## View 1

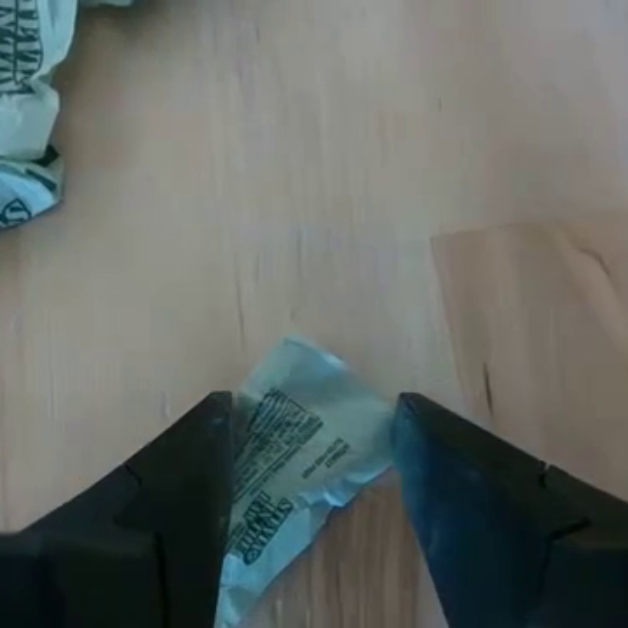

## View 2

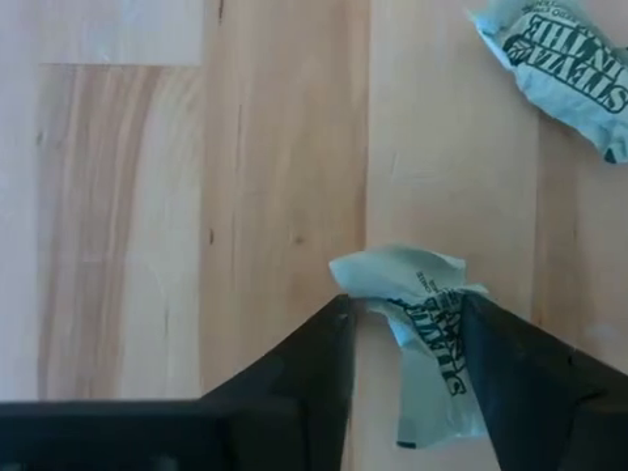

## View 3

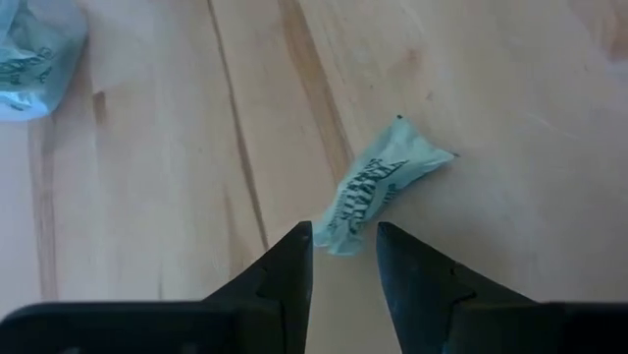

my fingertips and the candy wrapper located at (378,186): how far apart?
2.0cm

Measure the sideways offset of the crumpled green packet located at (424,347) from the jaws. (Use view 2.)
0.3cm right

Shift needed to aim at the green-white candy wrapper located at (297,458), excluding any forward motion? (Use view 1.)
0.4cm left and 0.7cm down

